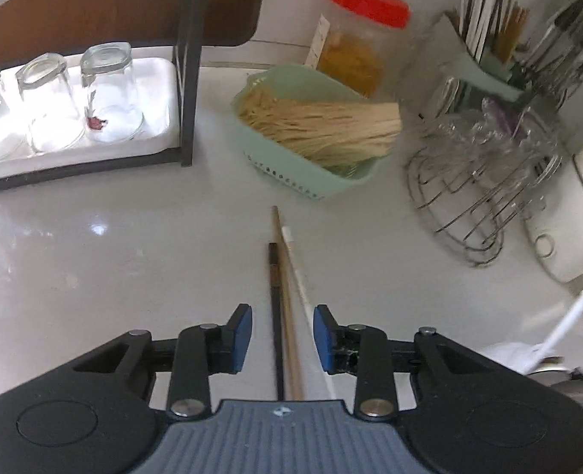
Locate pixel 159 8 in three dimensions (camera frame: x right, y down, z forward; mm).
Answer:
(-113, -199, 209)

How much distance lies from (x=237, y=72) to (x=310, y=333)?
331 millimetres

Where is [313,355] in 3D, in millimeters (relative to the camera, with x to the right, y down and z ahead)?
(17, 90, 233)

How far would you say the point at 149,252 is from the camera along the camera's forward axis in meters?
0.234

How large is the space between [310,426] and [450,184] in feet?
1.310

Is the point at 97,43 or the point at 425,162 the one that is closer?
the point at 97,43

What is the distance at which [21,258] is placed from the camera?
0.634 feet

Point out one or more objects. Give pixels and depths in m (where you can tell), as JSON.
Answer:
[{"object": "wire glass rack", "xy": [476, 192]}, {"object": "glossy white counter", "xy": [112, 260], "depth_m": 0.221}]

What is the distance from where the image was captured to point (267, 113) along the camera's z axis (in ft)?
0.874

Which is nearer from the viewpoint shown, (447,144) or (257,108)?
(257,108)

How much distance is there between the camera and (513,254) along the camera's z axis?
1.212ft

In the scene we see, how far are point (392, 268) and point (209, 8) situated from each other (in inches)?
11.64

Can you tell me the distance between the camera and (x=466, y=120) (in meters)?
0.286

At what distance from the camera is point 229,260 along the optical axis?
0.251m

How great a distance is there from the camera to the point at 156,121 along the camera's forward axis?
28.2 cm

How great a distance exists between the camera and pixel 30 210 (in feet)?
0.700

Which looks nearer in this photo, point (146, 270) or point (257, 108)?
point (146, 270)

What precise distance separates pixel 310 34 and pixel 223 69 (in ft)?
0.404
